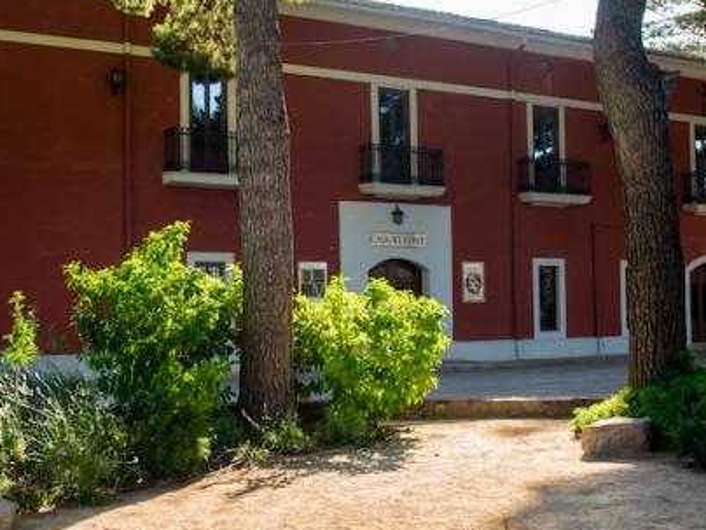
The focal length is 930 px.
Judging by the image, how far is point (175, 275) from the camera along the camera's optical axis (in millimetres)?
7936

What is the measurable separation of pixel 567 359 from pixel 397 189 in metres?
5.87

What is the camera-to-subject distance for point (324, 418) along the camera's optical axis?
28.3 ft

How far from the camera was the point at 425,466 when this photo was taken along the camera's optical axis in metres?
7.34

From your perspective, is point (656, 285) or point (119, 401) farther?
point (656, 285)

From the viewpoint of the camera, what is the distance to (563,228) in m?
22.7

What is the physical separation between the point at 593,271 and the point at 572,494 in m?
17.4

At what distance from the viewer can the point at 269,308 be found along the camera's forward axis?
27.4ft

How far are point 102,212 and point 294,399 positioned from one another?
28.8ft

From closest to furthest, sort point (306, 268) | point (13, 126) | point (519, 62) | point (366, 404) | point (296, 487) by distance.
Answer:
1. point (296, 487)
2. point (366, 404)
3. point (13, 126)
4. point (306, 268)
5. point (519, 62)

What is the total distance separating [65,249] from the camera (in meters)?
15.7

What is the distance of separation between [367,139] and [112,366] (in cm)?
1300

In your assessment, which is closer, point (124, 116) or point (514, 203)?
point (124, 116)

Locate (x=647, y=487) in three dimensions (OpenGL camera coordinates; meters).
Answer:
(1.91, -1.46, -6.42)

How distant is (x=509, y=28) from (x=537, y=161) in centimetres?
310

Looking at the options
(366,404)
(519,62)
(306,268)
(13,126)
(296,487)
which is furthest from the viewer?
(519,62)

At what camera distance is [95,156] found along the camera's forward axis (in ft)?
52.8

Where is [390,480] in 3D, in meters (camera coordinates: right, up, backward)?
(0.26, -1.55, -6.80)

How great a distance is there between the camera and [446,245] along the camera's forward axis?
20.7 m

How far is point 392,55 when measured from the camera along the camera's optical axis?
20.1m

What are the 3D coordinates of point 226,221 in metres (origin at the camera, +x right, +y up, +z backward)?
(-2.42, 0.83, -17.64)

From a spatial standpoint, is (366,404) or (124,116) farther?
(124,116)

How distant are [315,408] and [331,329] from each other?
79 cm
